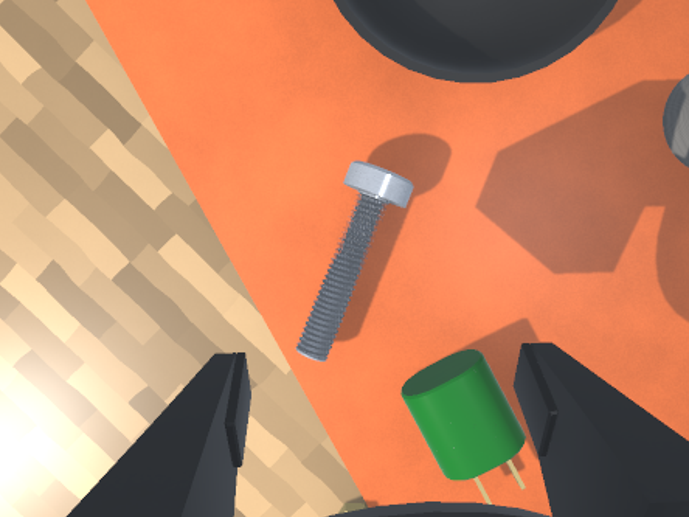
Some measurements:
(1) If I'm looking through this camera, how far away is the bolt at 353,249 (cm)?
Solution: about 20.1 cm
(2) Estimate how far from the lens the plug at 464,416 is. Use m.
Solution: about 0.194 m
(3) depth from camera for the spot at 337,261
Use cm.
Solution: about 20.2 cm
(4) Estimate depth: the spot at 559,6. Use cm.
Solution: about 20.0 cm
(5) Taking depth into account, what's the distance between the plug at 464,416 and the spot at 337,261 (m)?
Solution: about 0.065 m
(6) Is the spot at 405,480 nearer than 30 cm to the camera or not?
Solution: yes
